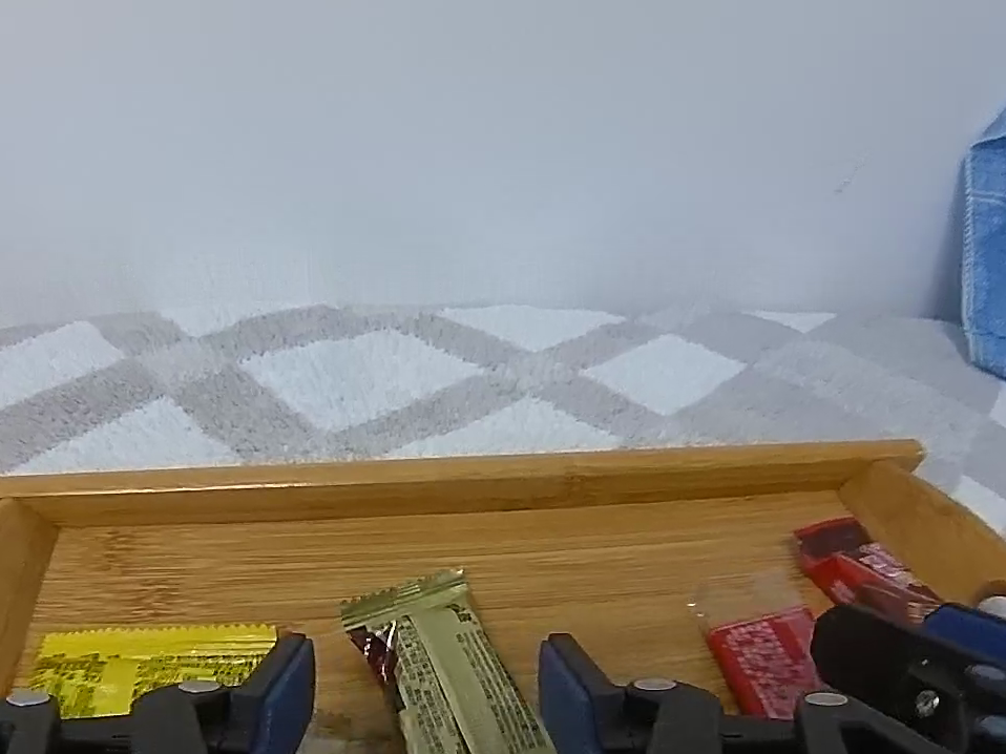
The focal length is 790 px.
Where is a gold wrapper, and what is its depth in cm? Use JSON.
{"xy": [473, 713], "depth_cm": 19.0}
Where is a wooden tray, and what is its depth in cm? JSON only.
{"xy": [436, 482], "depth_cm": 26.5}
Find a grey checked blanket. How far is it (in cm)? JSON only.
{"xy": [352, 377], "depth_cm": 37.6}
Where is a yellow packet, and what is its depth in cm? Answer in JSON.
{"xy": [147, 666], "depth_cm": 20.0}
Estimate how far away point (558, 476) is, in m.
0.27
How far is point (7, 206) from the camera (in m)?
0.41
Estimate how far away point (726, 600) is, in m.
0.24
